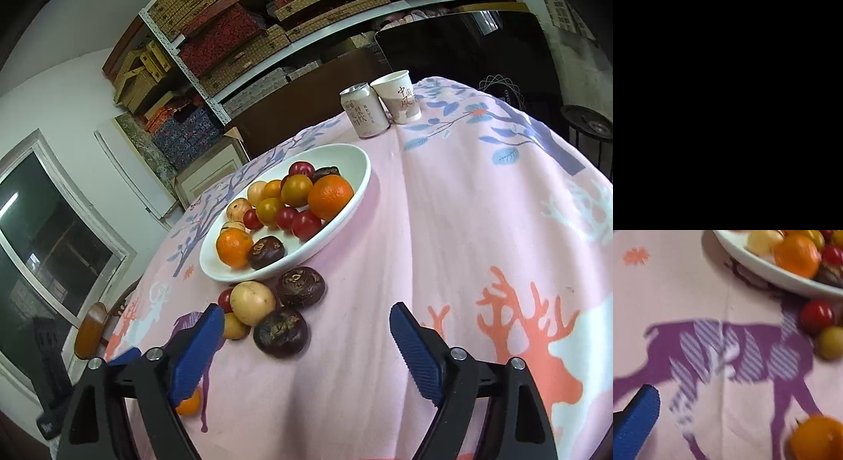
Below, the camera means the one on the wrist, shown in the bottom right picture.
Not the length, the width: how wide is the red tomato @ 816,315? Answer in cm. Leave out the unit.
3.1
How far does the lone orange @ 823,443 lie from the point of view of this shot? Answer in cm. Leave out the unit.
12.5
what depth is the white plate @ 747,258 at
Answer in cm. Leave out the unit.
22.4
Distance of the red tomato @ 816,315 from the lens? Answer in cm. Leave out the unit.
20.8
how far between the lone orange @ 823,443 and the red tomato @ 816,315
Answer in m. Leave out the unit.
0.111
